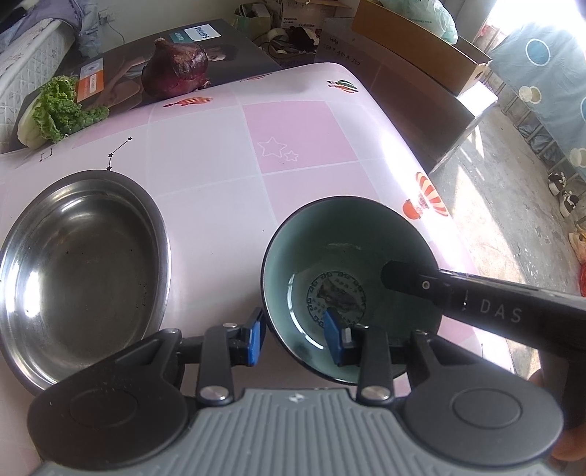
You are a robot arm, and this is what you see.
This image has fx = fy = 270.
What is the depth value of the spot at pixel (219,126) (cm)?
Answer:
25.0
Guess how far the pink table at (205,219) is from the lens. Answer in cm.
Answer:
20.9
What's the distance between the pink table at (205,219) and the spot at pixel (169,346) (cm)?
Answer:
14.5
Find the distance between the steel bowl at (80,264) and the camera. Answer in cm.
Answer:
17.0
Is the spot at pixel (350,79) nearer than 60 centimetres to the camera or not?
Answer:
Yes
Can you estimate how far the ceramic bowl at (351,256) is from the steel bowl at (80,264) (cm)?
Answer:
20.9
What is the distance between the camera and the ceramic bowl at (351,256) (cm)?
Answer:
16.7
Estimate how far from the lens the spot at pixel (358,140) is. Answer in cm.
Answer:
27.3
